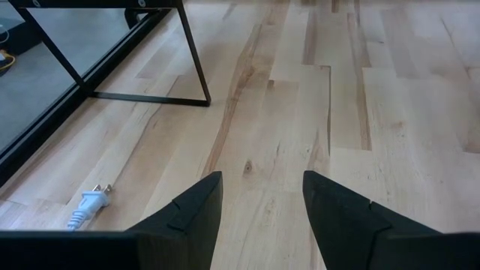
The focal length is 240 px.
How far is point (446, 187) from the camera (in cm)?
22.5
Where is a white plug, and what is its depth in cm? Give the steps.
Position in the image: (95, 199)
Endpoints: (82, 198), (95, 214)
Apparent size = √((95 - 82)² + (214 - 198)²) = 21 px
Physical size ≈ 2.0 cm
Distance from the camera = focal length · physical size / apparent size = 240 · 2.0 / 21 = 22.9 cm
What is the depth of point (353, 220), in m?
0.07
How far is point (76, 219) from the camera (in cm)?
22.0
